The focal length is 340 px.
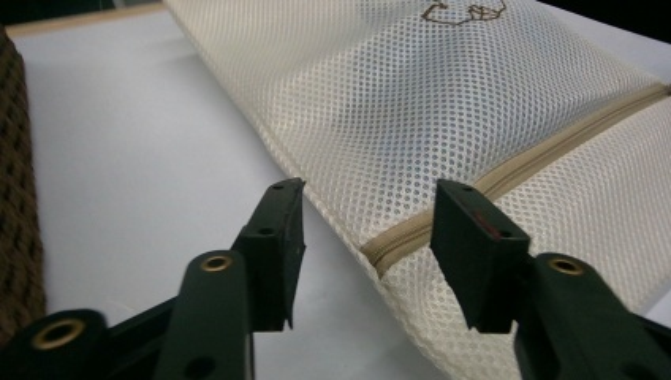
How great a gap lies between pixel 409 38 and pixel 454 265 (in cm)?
18.6

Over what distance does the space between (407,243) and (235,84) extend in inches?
6.47

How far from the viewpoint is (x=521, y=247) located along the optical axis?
0.230 feet

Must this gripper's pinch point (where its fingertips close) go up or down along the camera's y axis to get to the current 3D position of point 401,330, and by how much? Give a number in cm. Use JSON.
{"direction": "down", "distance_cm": 5.4}

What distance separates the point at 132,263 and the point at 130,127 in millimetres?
117

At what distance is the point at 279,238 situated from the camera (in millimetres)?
76

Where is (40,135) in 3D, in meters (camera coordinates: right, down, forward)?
(-0.203, -0.038, 0.233)

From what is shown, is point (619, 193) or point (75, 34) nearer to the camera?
point (619, 193)

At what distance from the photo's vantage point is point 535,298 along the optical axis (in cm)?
6.4

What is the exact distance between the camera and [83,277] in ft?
0.538

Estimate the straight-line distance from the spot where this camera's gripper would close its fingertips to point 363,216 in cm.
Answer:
6.1

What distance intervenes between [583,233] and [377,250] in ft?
0.362

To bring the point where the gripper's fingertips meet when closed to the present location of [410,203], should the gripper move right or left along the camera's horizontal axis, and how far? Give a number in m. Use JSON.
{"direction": "right", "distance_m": 0.028}

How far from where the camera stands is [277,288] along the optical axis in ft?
0.253

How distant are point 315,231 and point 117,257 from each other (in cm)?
10.1

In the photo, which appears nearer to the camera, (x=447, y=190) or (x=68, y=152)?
(x=447, y=190)

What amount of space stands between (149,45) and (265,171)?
0.713 ft

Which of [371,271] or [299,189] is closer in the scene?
[299,189]

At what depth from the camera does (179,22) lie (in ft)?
0.867

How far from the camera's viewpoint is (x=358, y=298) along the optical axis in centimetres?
16.2

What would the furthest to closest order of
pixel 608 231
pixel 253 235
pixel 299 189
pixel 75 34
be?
pixel 75 34 > pixel 608 231 > pixel 299 189 > pixel 253 235

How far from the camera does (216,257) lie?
0.237 ft

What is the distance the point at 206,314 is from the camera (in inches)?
2.24

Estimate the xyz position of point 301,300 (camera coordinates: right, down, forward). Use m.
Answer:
(-0.016, 0.051, 0.161)

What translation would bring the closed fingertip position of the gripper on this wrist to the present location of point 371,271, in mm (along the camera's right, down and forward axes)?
(6, 28, 37)

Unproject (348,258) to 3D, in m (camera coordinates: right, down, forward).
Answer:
(0.007, 0.035, 0.177)

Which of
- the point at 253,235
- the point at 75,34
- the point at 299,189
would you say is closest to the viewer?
the point at 253,235
